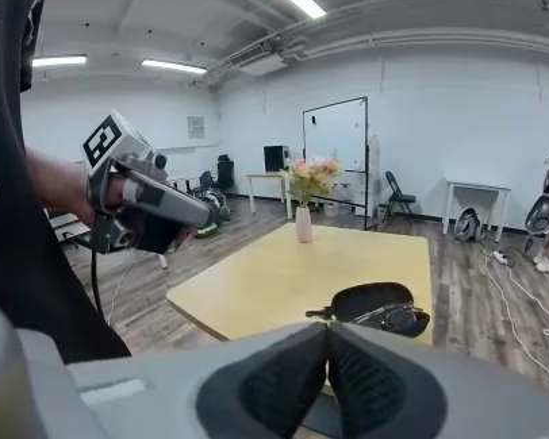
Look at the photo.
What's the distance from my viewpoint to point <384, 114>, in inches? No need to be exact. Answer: Roughly 112 inches from the viewpoint.
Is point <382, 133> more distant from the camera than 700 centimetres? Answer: No
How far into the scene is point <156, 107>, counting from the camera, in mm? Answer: About 4597 millimetres.
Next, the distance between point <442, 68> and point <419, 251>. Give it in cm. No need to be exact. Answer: About 351 centimetres, straight-line.
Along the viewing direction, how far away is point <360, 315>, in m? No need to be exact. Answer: It's 0.34 metres away.
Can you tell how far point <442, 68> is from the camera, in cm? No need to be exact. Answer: Approximately 200 centimetres.
